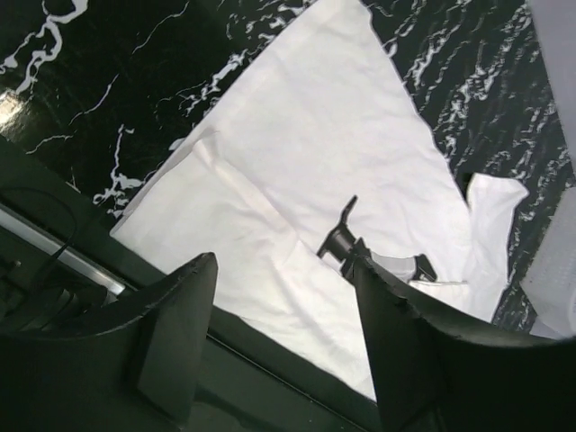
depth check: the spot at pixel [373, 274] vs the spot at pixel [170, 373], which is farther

the spot at pixel [373, 274]

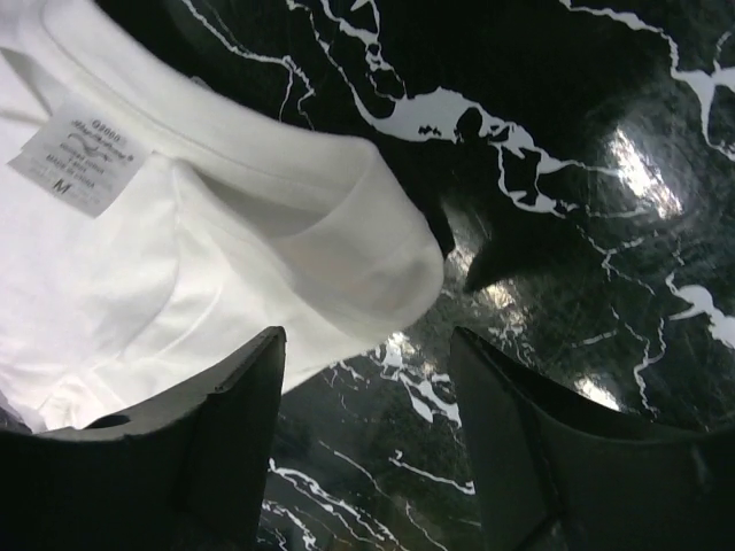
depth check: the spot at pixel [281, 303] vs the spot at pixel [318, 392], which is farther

the spot at pixel [318, 392]

